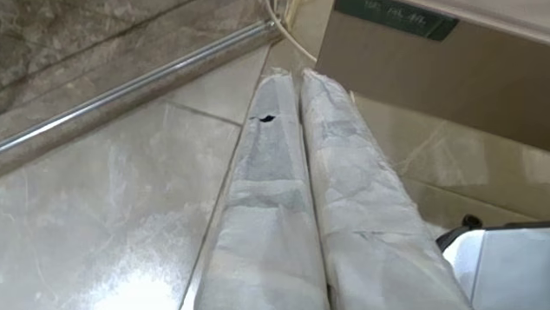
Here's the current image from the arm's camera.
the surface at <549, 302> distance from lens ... 58.7 cm
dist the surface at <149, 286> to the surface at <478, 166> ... 49.7 cm
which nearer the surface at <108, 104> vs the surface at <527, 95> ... the surface at <527, 95>
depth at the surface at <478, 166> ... 84.0 cm
